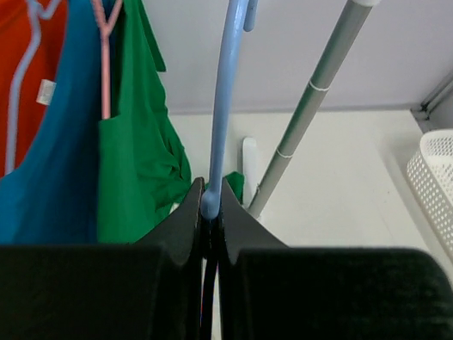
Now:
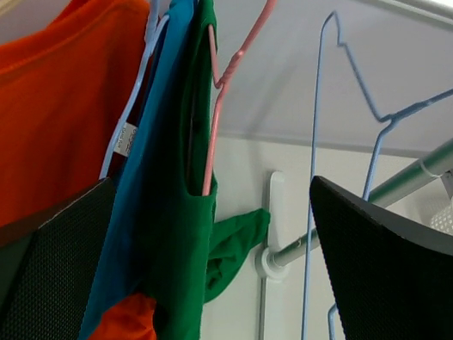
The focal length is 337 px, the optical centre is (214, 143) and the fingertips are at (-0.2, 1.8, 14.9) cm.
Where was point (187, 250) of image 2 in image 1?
[99, 163]
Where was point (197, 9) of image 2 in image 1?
out of view
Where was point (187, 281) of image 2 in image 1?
[101, 187]
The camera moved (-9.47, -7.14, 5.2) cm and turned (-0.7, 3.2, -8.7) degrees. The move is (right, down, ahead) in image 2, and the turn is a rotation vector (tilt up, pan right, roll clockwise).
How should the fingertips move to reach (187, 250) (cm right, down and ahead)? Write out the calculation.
Match in image 1: (99, 163)
Lens distortion: small
With the camera's turn undone = (99, 163) rotated by (0.7, -3.2, 8.7) degrees = (76, 140)
Disparity in x = 76 - 187 = -111 px
Pixels from centre = 76 - 214 = -138 px
Depth = (focal length * move right - pixels from centre * move ahead) / disparity = (337 * (-9.47) - (-138) * 5.2) / (-111) = (-3191.39 - (-717.6)) / (-111) = -2473.79 / (-111) = 22.3 cm
Right of the camera = (x - centre x) * depth / focal length = (187 - 214) * 22.3 / 337 = -1.8 cm
Down from the camera = (y - centre y) * depth / focal length = (250 - 143) * 22.3 / 337 = 7.1 cm
Offset = (right, down, depth) - fingertips = (-1.8, 7.1, 22.3) - (-0.2, 1.8, 14.9) = (-1.6, 5.3, 7.4) cm
Is that point where the fingertips would close? no
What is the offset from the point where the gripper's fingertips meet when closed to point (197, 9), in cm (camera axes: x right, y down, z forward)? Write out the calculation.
Match in image 1: out of view, so can't triangulate
Depth by eye: about 33.4 cm
Right of the camera = (x - centre x) * depth / focal length = (197 - 214) * 33.4 / 337 = -1.7 cm
Down from the camera = (y - centre y) * depth / focal length = (9 - 143) * 33.4 / 337 = -13.3 cm
Offset = (right, down, depth) - fingertips = (-1.7, -13.3, 33.4) - (-0.2, 1.8, 14.9) = (-1.5, -15.1, 18.5) cm
Is that point where the fingertips would close? no
